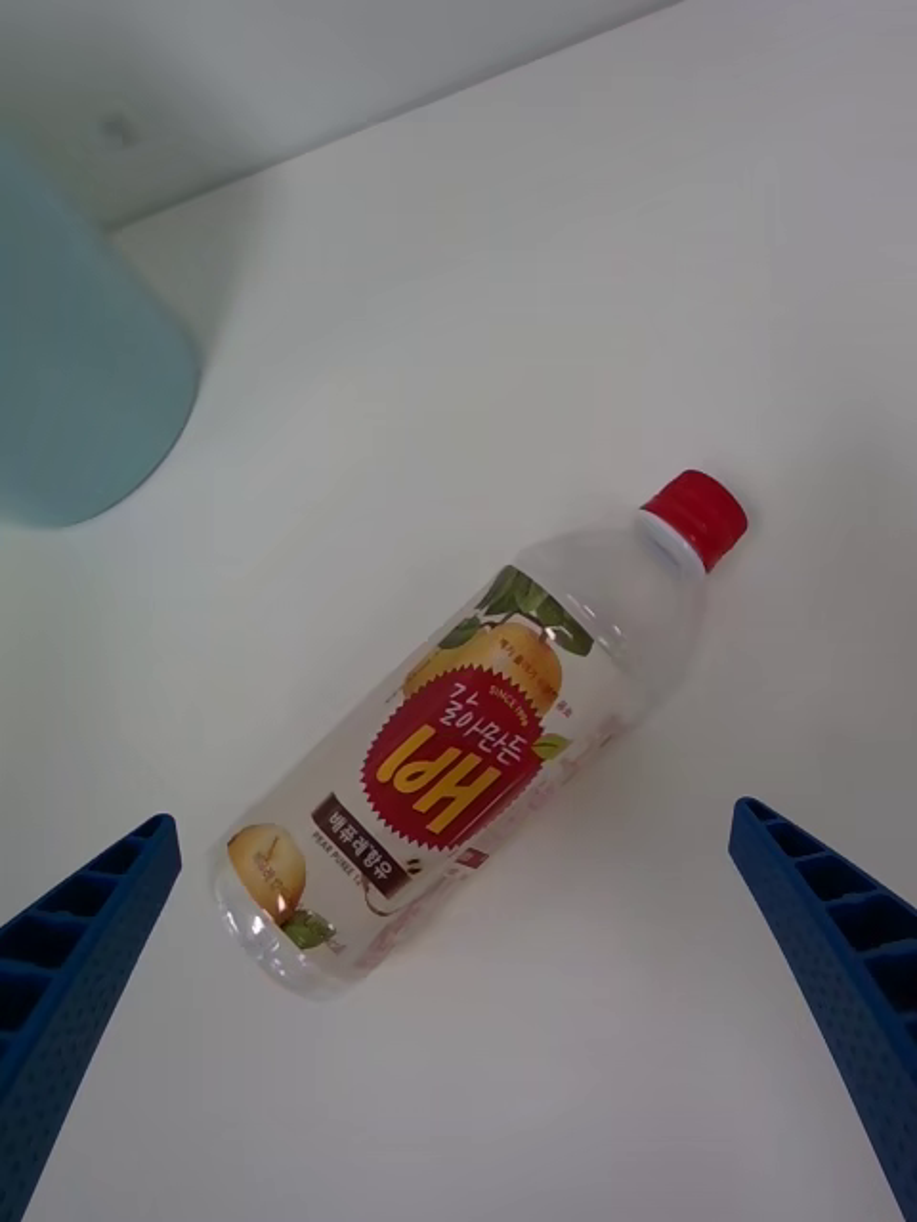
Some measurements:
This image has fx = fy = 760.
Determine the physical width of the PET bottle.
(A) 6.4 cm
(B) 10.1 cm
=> (A) 6.4 cm
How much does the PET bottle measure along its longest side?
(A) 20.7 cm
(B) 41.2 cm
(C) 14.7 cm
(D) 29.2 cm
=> (A) 20.7 cm
